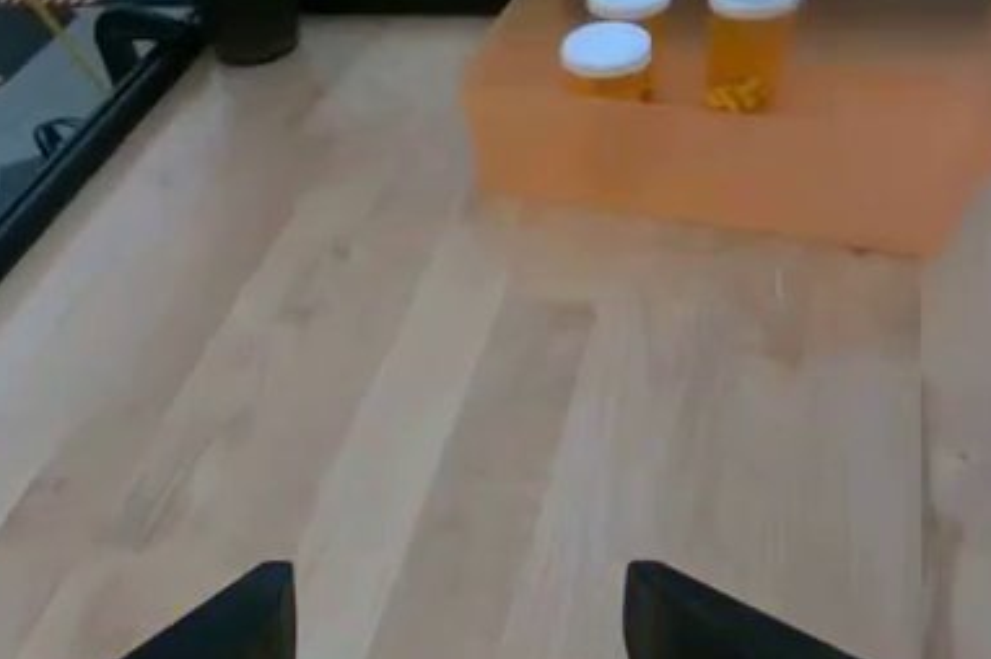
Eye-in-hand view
What should the robot do to move the small amber medicine bottle @ <740, 29> to where the orange bin @ <857, 164> is? Give the distances along the camera's left/right, up/down and forward/back. (Unit: centimetres) Use signs: + is right and up and forward.
2.4, -9.3, -6.6
The gripper won't move. Which way, right or left in this image, does the white-capped amber bottle @ <608, 45> have to travel to get in line with it?
left
Starting from the white-capped amber bottle @ <608, 45>, which way in the image do you go to reach the orange bin @ <857, 164>: up or down?
down
